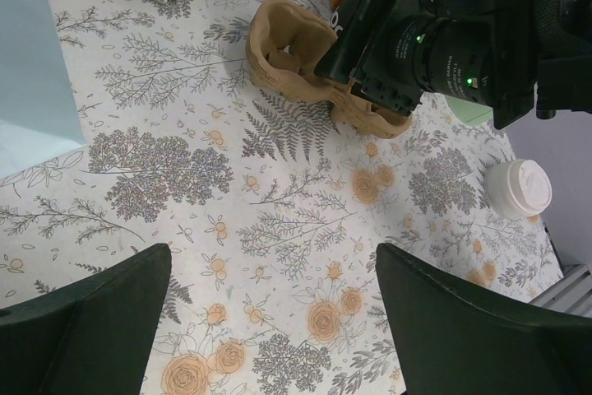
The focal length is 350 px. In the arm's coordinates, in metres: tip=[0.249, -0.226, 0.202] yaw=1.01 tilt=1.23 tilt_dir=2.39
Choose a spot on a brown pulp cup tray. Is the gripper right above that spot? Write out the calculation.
Brown pulp cup tray: pixel (291, 49)
Going straight down, the gripper lands at: (175, 281)
Gap right in the image ≈ 0.103 m
Gap up in the image ≈ 0.268 m
Image right, in the arm's axes = (cos(yaw), sin(yaw)) = (cos(1.01), sin(1.01)) = (0.532, 0.847)
Image up, in the arm's axes = (-sin(yaw), cos(yaw)) = (-0.847, 0.532)
Move = gap right × image right + gap up × image up = 0.103 × (0.532, 0.847) + 0.268 × (-0.847, 0.532) = (-0.172, 0.230) m
Target = tip + move = (0.249, -0.226) + (-0.172, 0.230) = (0.077, 0.004) m
Length of the move = √((-0.172)² + 0.230²) = 0.287 m
Lined up (within 0.02 m)? 0.287 ≥ 0.02, so no
